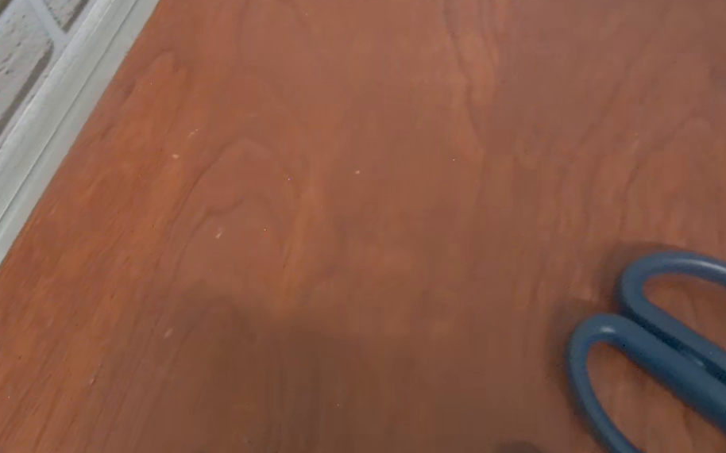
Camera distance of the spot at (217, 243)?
approx. 21.1 centimeters
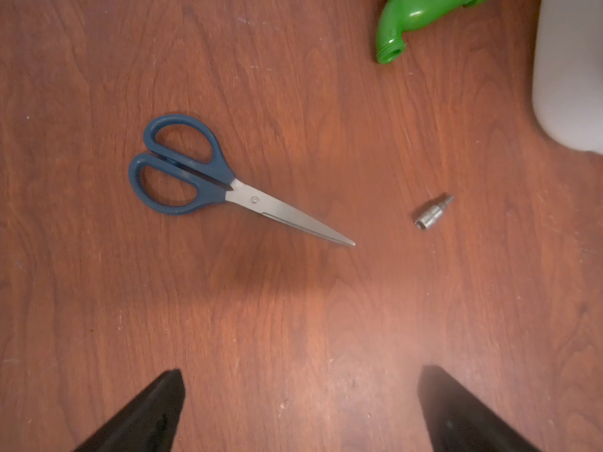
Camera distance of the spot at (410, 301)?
approx. 18.9 centimeters
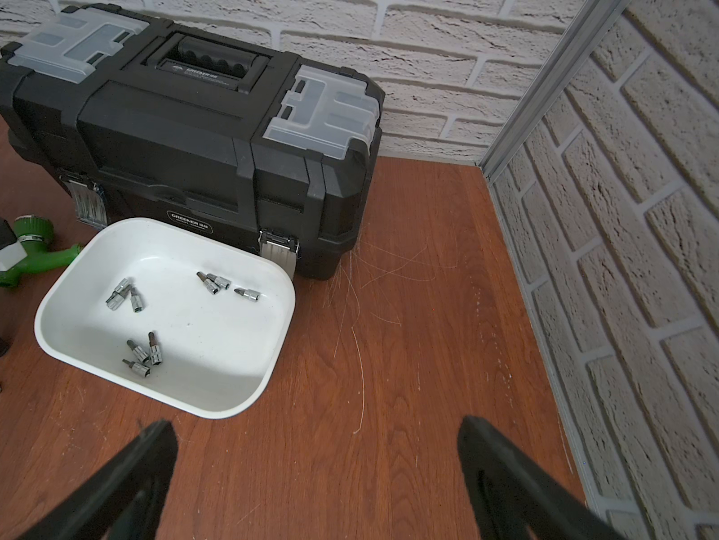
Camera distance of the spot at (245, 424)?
approx. 31.6 centimeters
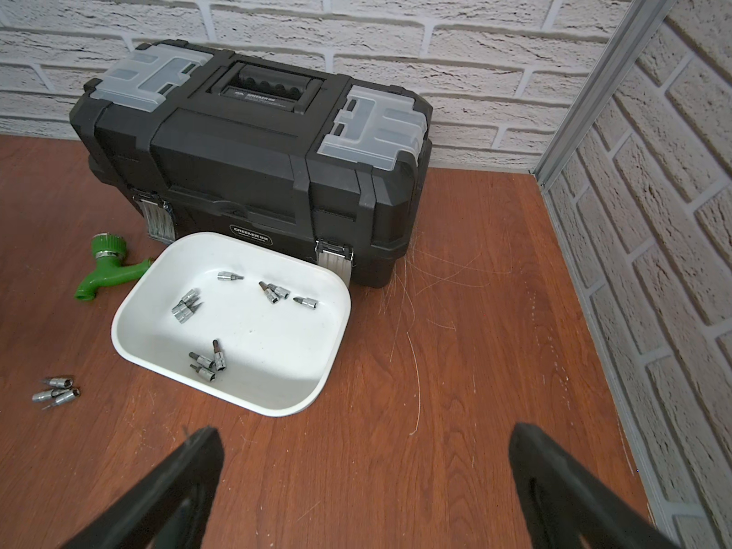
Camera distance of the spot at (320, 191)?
approx. 31.5 centimeters
